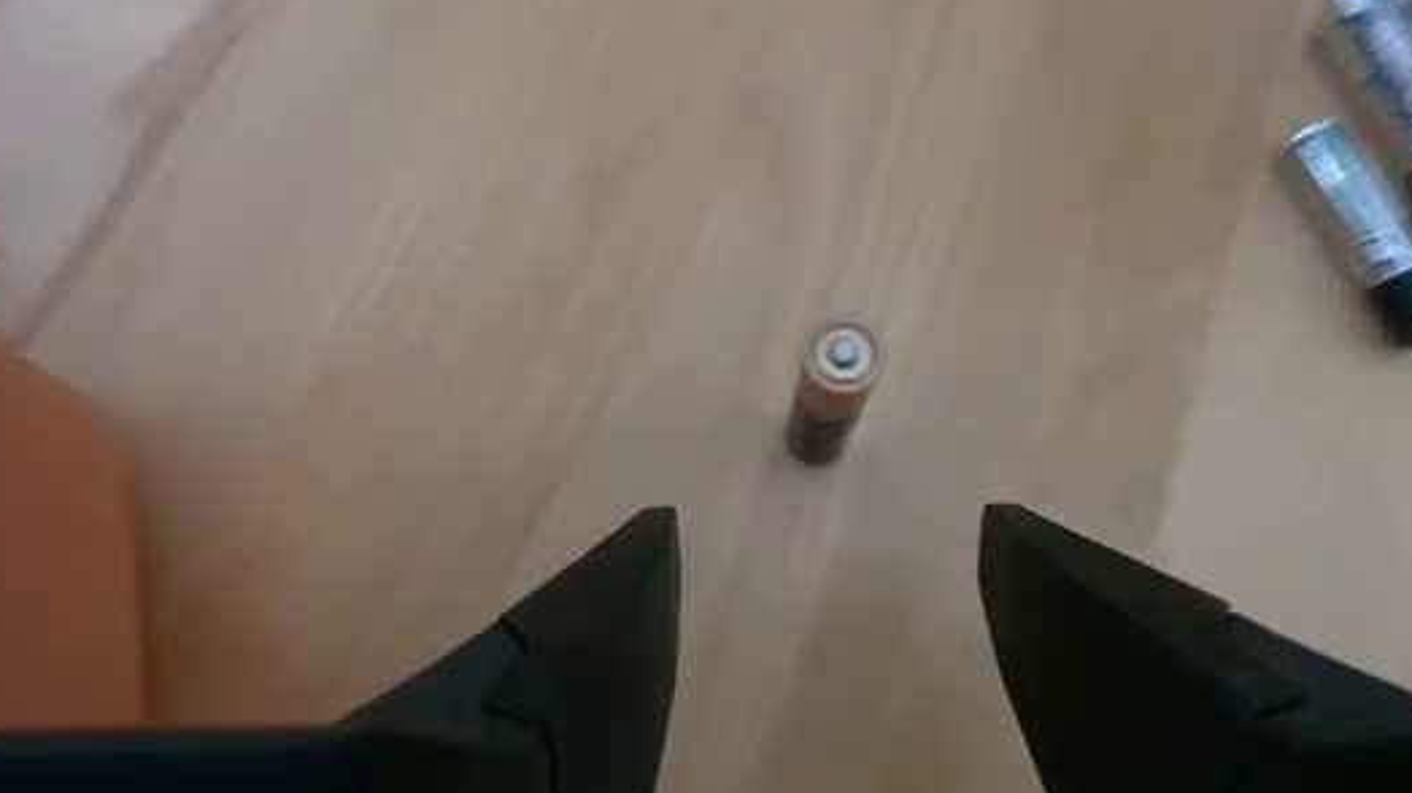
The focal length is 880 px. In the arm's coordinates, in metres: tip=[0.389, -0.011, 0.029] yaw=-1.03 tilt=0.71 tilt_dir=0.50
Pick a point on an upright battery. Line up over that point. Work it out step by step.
Upright battery: pixel (832, 392)
Going straight down, the gripper lands at: (801, 576)
Gap right in the picture: about 0.000 m
Gap up in the picture: about 0.017 m
Picture right, in the arm's axes = (cos(yaw), sin(yaw)) = (cos(-1.03), sin(-1.03)) = (0.515, -0.857)
Picture up, in the arm's axes = (-sin(yaw), cos(yaw)) = (0.857, 0.515)
Move = gap right * picture right + gap up * picture up = 0.000 * (0.515, -0.857) + 0.017 * (0.857, 0.515) = (0.015, 0.009) m
Target = tip + move = (0.389, -0.011) + (0.015, 0.009) = (0.404, -0.002) m
Distance to move = sqrt(0.015^2 + 0.009^2) = 0.017 m
Lined up already (within 0.02 m)? 0.017 < 0.02, so yes
